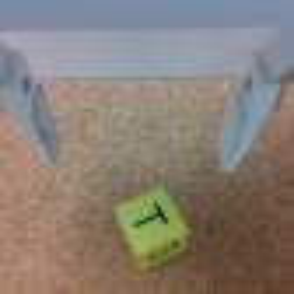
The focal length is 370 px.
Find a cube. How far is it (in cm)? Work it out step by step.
Location: (152, 225)
Endpoints: (126, 240), (179, 213)
Apparent size = √((179 − 126)² + (240 − 213)²) = 59 px
Physical size ≈ 3.5 cm
Depth = focal length × physical size / apparent size = 370 × 3.5 / 59 = 21.9 cm
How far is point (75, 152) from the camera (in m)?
0.284
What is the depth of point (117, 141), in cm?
28.9
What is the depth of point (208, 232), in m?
0.249
